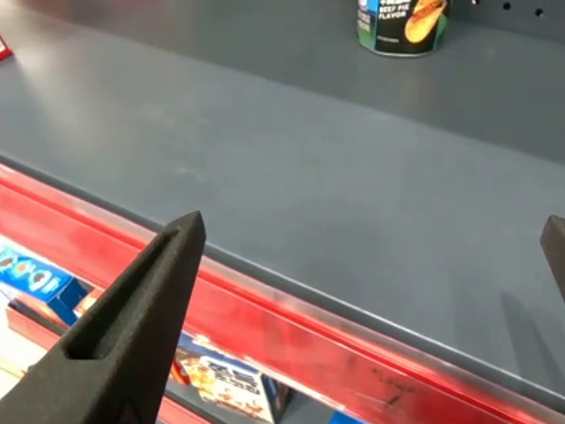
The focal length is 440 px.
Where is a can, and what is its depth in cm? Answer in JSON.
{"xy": [399, 24], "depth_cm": 30.8}
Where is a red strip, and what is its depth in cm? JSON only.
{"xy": [459, 423], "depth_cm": 17.4}
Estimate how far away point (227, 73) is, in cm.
30.4
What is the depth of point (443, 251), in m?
0.207
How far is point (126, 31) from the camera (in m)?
0.342
